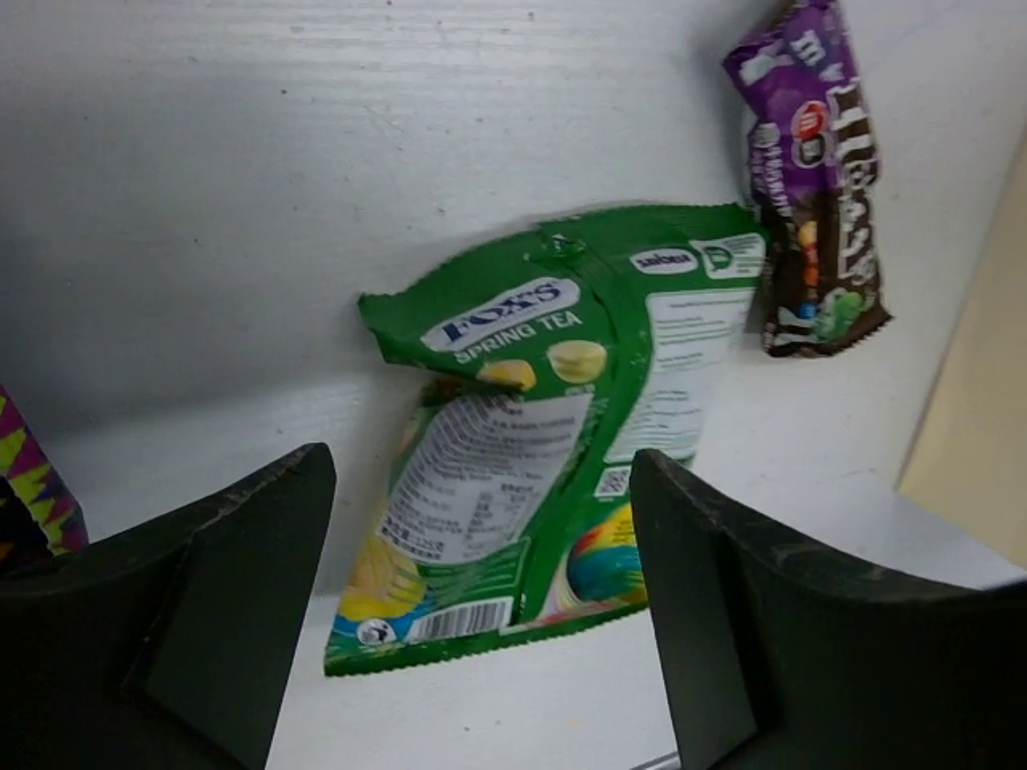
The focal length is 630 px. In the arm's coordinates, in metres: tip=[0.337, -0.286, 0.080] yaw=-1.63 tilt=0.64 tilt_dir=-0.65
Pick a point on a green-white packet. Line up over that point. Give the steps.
Green-white packet: pixel (580, 336)
Where the gripper would land: (461, 439)
Gap right in the image ≈ 0.032 m
Gap up in the image ≈ 0.025 m
Image right, in the arm's axes = (cos(yaw), sin(yaw)) = (cos(-1.63), sin(-1.63)) = (-0.059, -0.998)
Image up, in the arm's axes = (-sin(yaw), cos(yaw)) = (0.998, -0.059)
Move = gap right × image right + gap up × image up = 0.032 × (-0.059, -0.998) + 0.025 × (0.998, -0.059) = (0.023, -0.033) m
New position = tip + move = (0.337, -0.286) + (0.023, -0.033) = (0.360, -0.319) m
Distance to move = √(0.023² + (-0.033)²) = 0.040 m
Lined up before the move (within 0.02 m)? 0.040 ≥ 0.02, so no
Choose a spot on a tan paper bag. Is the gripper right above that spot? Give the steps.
Tan paper bag: pixel (965, 472)
Where the gripper would land: (461, 439)
Gap right in the image ≈ 0.241 m
Gap up in the image ≈ -0.066 m
Image right, in the arm's axes = (cos(yaw), sin(yaw)) = (cos(-1.63), sin(-1.63)) = (-0.059, -0.998)
Image up, in the arm's axes = (-sin(yaw), cos(yaw)) = (0.998, -0.059)
Move = gap right × image right + gap up × image up = 0.241 × (-0.059, -0.998) + (-0.066) × (0.998, -0.059) = (-0.080, -0.237) m
New position = tip + move = (0.337, -0.286) + (-0.080, -0.237) = (0.257, -0.523) m
Distance to move = √((-0.080)² + (-0.237)²) = 0.250 m
Lined up (within 0.02 m)? 0.250 ≥ 0.02, so no
